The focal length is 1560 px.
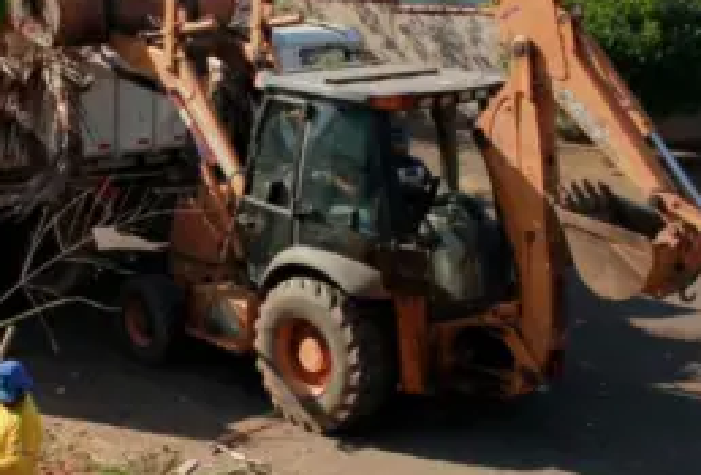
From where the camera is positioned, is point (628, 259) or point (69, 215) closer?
point (628, 259)

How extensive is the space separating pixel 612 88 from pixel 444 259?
1.43 metres

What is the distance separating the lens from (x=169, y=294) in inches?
441

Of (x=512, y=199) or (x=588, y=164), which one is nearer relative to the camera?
(x=512, y=199)

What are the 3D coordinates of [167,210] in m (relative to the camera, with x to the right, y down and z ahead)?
(-1.44, -0.21, 12.20)

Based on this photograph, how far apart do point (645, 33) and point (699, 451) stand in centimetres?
1059

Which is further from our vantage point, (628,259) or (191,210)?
(191,210)

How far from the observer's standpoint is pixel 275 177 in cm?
1022

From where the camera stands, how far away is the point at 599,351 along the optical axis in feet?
39.7

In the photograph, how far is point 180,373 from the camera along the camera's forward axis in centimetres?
1134

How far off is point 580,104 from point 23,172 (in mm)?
4815

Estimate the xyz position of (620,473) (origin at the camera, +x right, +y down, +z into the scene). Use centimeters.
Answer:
(163, 143, 960)

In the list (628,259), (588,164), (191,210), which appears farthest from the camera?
(588,164)

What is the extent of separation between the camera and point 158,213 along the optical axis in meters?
11.5

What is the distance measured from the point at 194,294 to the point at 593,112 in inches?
132

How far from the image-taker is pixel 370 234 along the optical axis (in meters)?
9.62

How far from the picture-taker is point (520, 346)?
9.67 metres

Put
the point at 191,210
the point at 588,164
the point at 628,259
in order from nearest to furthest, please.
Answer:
the point at 628,259 < the point at 191,210 < the point at 588,164

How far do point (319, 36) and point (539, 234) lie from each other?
345 inches

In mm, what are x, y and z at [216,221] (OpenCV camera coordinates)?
(-942, -115, 10886)

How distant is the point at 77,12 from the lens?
37.6ft

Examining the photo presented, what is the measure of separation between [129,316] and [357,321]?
256cm

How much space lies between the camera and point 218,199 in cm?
1077
